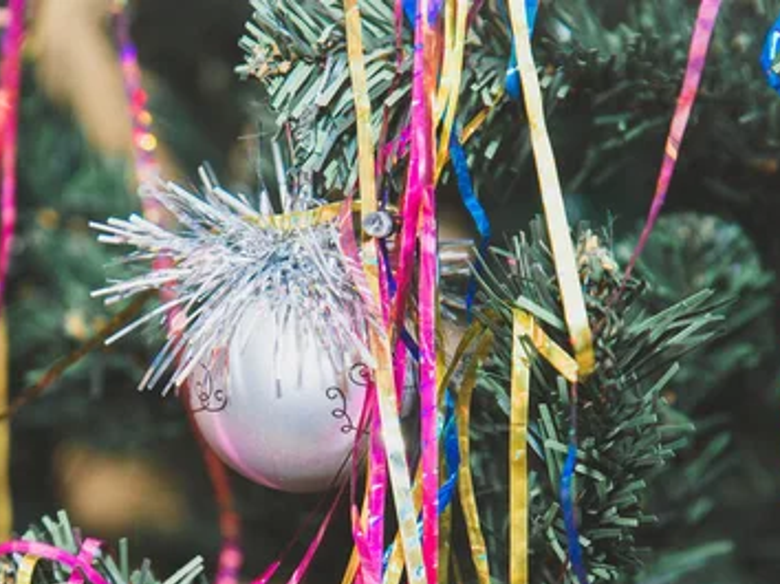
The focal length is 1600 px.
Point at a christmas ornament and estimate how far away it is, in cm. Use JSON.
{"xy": [258, 327], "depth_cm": 52.7}
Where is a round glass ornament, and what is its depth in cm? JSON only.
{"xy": [283, 404], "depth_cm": 52.6}
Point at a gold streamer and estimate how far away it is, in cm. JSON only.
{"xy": [483, 558], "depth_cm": 52.6}
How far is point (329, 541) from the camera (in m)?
0.736
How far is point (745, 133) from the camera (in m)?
0.614
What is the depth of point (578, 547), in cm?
50.8
